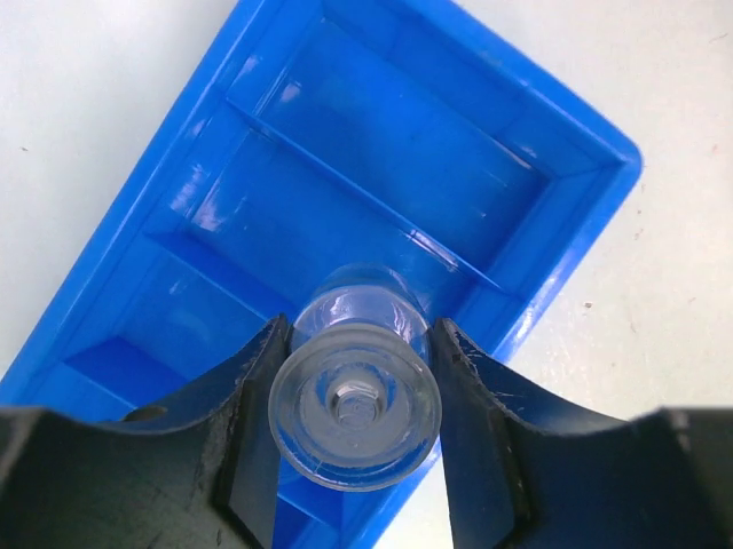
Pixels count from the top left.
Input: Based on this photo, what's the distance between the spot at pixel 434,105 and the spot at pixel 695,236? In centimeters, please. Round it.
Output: 20 cm
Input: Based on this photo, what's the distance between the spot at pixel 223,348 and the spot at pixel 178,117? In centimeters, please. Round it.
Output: 15 cm
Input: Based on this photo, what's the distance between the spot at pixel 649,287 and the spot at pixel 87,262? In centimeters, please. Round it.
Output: 34 cm
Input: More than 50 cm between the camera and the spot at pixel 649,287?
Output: no
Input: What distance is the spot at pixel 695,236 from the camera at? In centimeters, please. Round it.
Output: 30 cm
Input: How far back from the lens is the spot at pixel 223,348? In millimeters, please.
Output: 295 mm
